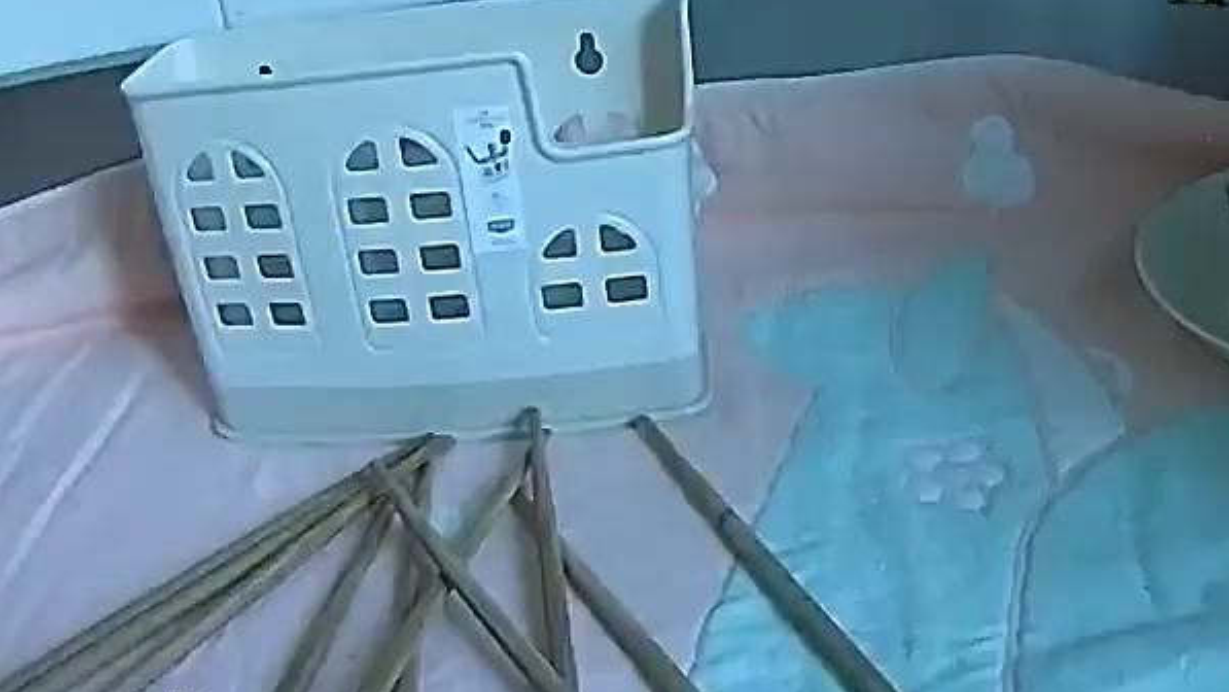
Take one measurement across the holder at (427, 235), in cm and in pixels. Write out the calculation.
Real size ~ 15.5 cm
Opposite edges: (406, 9), (444, 434)
Size in pixels = sqrt((444 - 406)**2 + (434 - 9)**2) = 427 px
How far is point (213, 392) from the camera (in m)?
0.48
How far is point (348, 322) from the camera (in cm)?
42.7
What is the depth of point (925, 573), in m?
0.38
